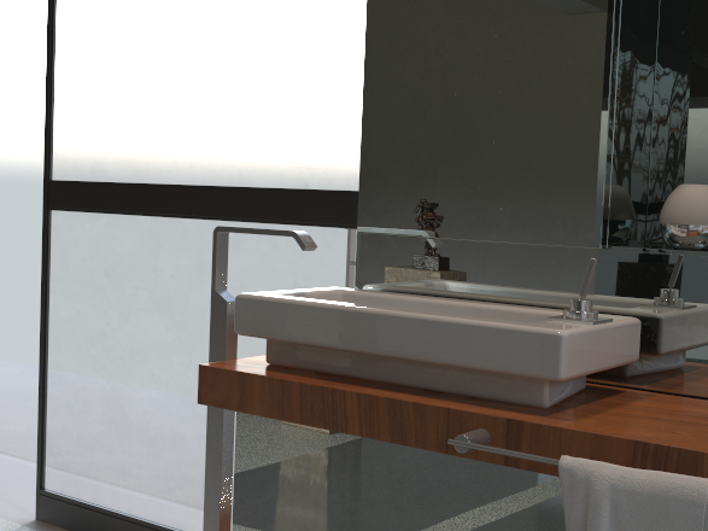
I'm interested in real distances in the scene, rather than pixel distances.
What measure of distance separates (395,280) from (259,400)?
20.2 inches

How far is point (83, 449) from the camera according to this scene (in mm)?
8815

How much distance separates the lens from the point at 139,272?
5.62 metres

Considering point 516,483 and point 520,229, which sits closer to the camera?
point 516,483

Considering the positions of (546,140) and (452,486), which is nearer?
(452,486)

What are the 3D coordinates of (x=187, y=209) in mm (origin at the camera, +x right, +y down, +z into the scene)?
(-464, -156, 2980)

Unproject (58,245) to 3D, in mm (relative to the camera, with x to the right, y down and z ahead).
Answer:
(-1642, -110, 5932)

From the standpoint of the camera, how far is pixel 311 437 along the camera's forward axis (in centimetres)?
210

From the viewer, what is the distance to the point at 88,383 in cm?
979

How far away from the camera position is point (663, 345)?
83.0 inches

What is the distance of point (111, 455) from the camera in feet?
28.4

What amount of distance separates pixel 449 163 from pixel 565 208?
0.97ft

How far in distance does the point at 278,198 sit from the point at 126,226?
317 centimetres

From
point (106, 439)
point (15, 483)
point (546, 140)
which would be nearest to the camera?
point (546, 140)

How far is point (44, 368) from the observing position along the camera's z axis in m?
3.37

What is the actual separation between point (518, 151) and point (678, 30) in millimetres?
436

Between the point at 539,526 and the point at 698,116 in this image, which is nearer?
the point at 539,526

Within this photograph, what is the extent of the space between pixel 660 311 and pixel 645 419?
346 millimetres

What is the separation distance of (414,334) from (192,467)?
6.63 m

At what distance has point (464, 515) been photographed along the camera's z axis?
1.90 m

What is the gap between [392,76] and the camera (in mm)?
2468

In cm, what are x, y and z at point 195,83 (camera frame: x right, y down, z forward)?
(-83, -95, 562)

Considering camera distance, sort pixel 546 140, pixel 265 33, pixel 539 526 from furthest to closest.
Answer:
pixel 265 33
pixel 546 140
pixel 539 526
